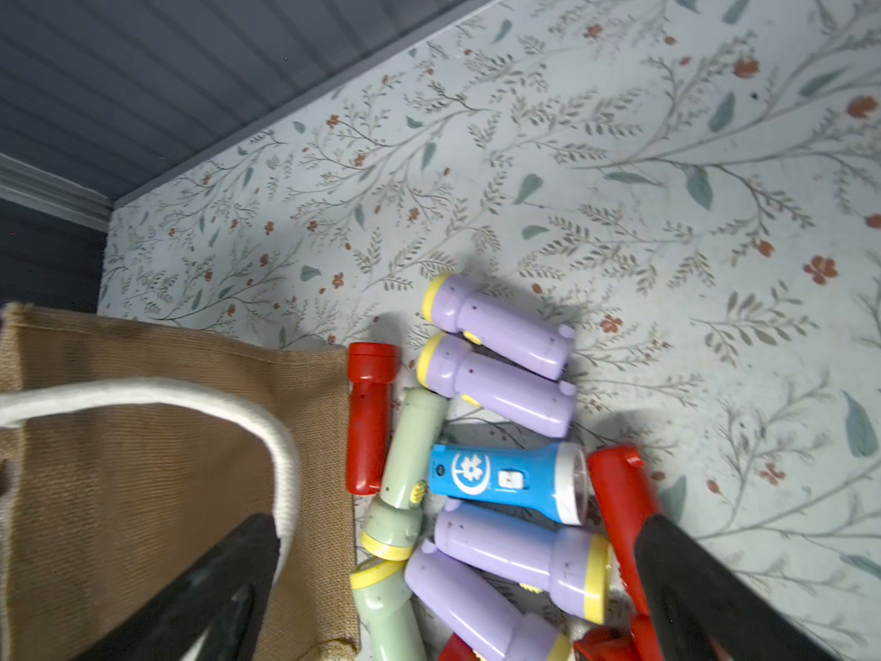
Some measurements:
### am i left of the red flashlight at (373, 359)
No.

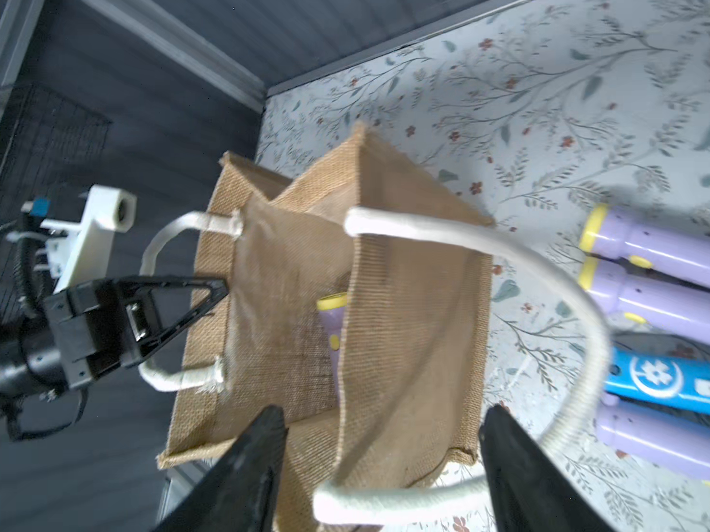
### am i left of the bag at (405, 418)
Yes.

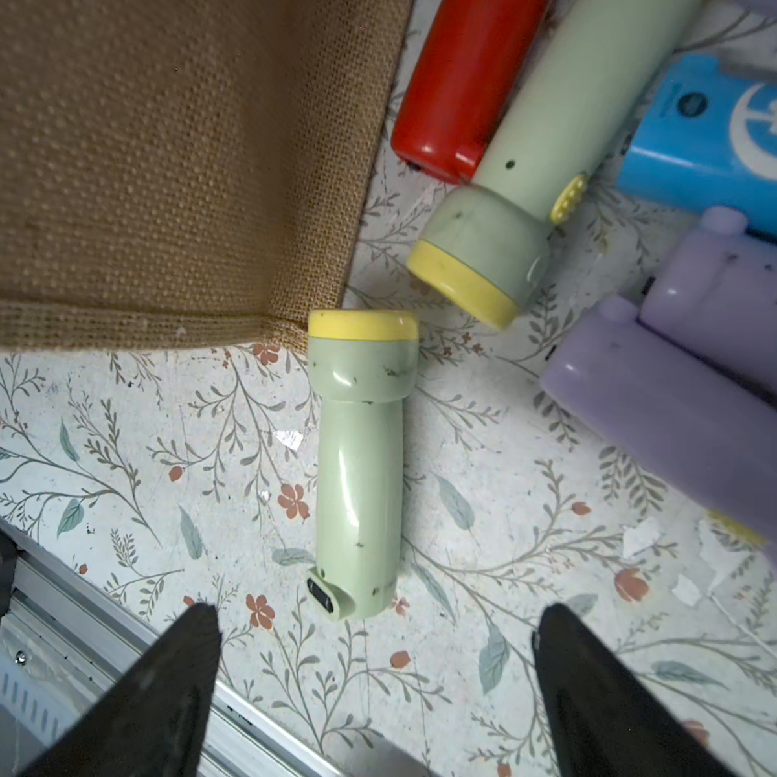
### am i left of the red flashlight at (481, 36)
Yes.

